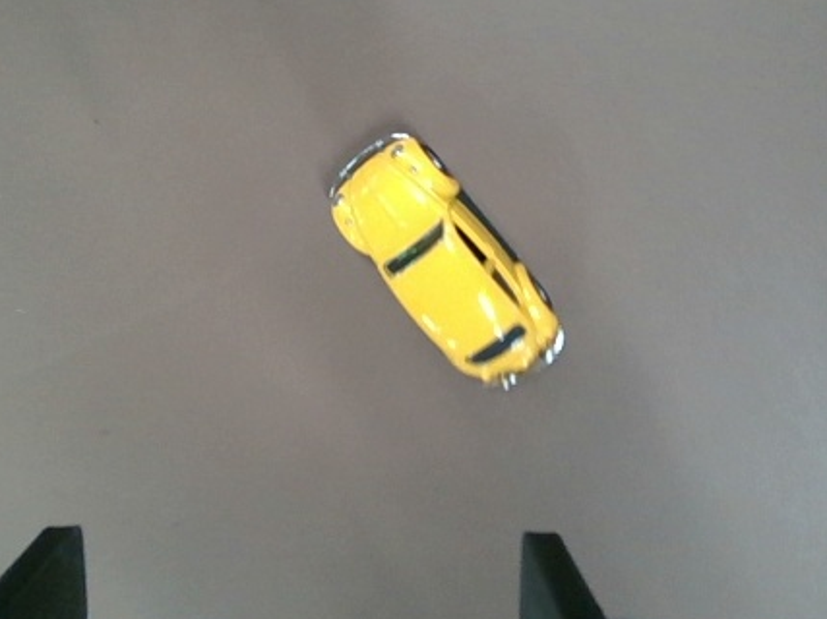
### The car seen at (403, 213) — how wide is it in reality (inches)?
About 1.9 in

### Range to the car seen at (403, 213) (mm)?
About 283 mm

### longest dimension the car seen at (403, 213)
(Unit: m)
About 0.112 m

